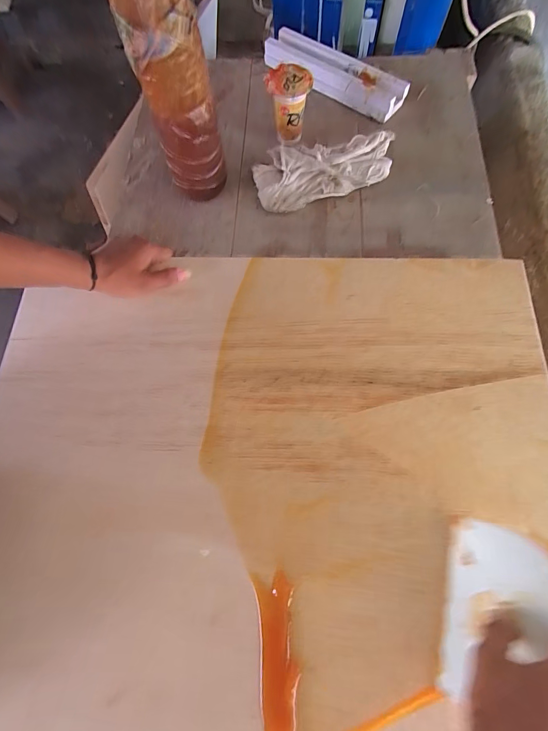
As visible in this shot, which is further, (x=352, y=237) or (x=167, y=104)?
(x=352, y=237)

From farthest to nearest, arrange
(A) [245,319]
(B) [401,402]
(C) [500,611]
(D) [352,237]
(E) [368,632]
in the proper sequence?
(D) [352,237] > (A) [245,319] > (B) [401,402] > (E) [368,632] > (C) [500,611]

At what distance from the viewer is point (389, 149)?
571 millimetres

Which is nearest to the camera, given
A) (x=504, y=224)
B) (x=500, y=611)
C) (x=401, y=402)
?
(x=500, y=611)

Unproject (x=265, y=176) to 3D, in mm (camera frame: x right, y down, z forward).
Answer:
(-14, -300, 557)

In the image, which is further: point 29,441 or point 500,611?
point 29,441

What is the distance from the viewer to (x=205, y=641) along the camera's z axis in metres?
0.355

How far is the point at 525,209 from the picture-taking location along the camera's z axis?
872mm

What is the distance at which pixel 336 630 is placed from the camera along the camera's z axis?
35.3 cm

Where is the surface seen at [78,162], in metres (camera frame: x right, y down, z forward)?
(-0.920, -0.955, 1.665)

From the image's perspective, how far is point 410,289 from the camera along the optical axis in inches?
18.27

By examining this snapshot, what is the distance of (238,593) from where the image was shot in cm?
36.6

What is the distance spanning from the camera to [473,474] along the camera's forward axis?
38.9 centimetres

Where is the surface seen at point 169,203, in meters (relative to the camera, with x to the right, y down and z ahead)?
(-0.172, -0.266, 0.579)

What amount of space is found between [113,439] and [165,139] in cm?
39.5

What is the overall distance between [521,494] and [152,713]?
0.419 m

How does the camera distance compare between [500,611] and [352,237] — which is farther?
[352,237]

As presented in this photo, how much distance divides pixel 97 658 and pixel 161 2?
63.1 cm

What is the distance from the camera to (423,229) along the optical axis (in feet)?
1.774

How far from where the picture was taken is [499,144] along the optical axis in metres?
0.959

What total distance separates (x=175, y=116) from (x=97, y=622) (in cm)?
57.9

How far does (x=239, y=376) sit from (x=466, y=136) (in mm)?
568

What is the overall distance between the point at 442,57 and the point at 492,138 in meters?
0.425
